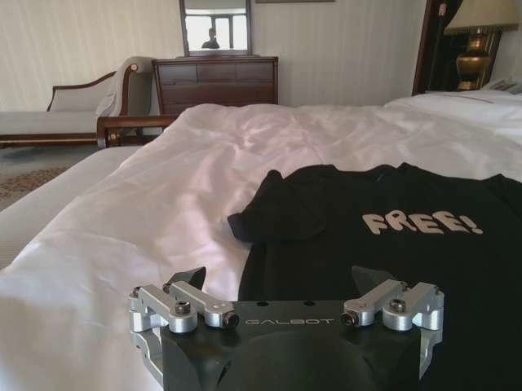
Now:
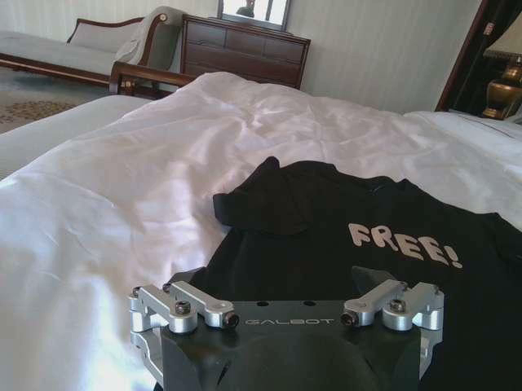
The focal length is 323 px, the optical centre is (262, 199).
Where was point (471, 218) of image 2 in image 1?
[477, 185]
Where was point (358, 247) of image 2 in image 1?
[377, 235]
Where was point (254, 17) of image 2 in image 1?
[219, 48]
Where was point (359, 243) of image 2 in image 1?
[377, 232]
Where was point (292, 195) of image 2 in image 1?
[301, 200]
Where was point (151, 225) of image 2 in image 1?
[176, 257]
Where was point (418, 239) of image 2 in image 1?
[433, 216]
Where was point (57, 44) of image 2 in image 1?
[38, 114]
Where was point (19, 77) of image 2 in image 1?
[7, 154]
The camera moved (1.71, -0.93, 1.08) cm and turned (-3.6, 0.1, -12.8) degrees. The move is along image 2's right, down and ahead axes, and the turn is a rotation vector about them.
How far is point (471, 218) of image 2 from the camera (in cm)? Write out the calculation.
Same point in image 1: (477, 185)
Lens distortion: small
Without the rotation = (477, 185) rotated by (3.6, -0.1, 12.8) degrees = (476, 213)
Shift in x = 476 - 471 = 5 px, too small to triangulate
Depth ≈ 57.1 cm
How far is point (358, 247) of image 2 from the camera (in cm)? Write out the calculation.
Same point in image 1: (377, 235)
Lens distortion: small
Without the rotation = (377, 235) rotated by (3.6, -0.1, 12.8) degrees = (367, 239)
Shift in x = 367 - 358 = 9 px, too small to triangulate
Depth ≈ 43.7 cm
